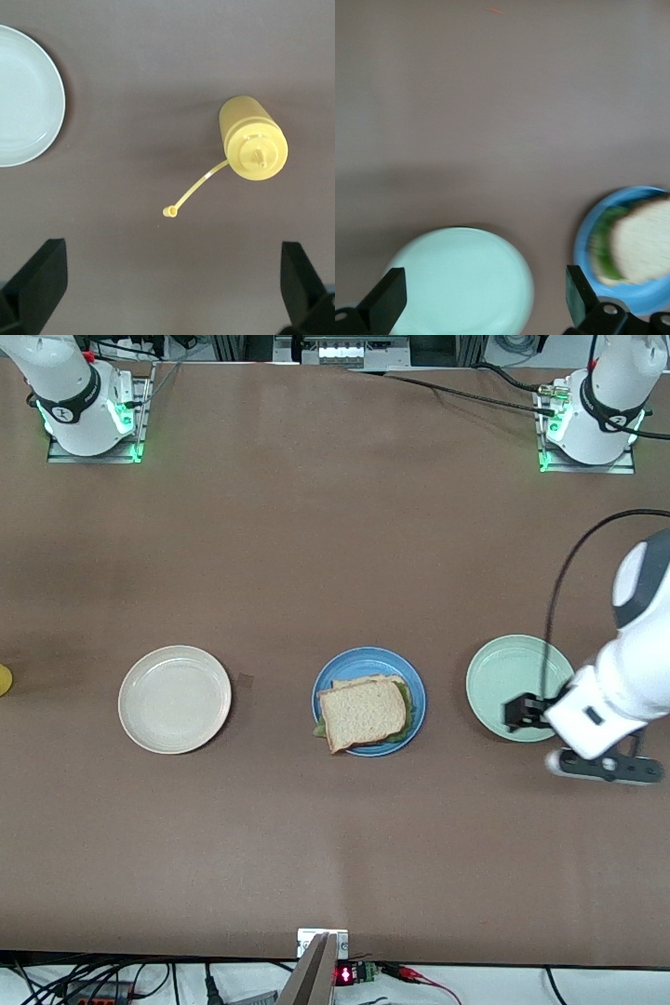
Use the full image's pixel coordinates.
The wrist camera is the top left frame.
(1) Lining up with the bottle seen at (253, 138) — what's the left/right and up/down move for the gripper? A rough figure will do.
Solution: right 6 cm / up 2 cm
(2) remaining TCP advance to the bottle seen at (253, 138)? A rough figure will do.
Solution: around 20 cm
